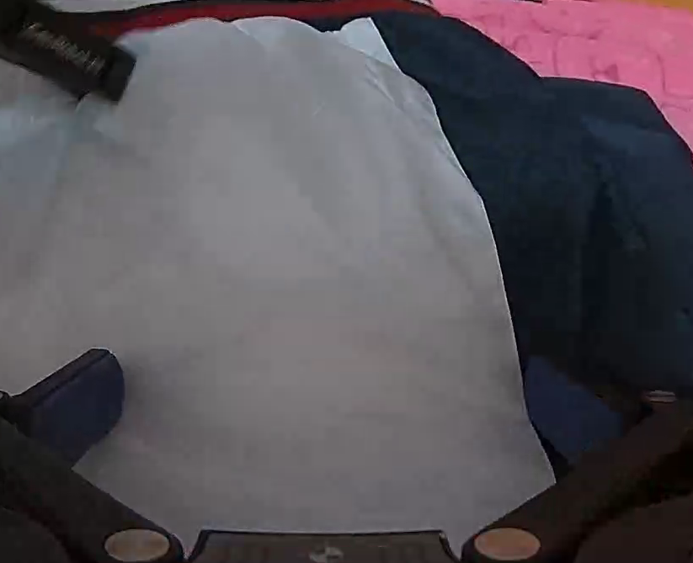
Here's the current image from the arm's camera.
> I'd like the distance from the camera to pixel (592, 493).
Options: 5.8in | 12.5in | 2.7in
2.7in
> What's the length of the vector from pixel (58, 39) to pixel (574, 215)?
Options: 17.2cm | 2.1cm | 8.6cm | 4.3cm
17.2cm
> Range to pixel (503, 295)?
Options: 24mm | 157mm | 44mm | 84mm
157mm
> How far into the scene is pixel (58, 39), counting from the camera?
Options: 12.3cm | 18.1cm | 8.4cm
18.1cm
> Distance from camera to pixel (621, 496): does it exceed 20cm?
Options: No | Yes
No
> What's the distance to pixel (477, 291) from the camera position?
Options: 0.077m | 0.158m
0.158m
